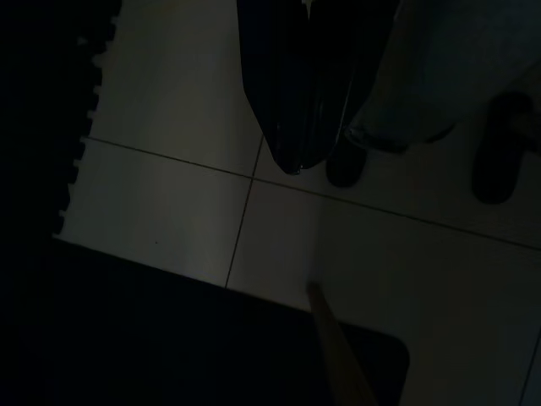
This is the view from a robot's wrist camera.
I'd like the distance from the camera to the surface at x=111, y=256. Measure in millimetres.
Roughly 787 millimetres from the viewpoint.

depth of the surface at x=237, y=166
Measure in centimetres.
Roughly 72.7 centimetres.

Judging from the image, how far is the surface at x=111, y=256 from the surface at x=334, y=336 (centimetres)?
About 56.6 centimetres.

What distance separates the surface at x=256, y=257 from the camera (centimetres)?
Maybe 72.6 centimetres.

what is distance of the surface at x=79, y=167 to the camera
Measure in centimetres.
I'd estimate 79.1 centimetres.

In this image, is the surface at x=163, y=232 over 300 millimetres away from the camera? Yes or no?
yes

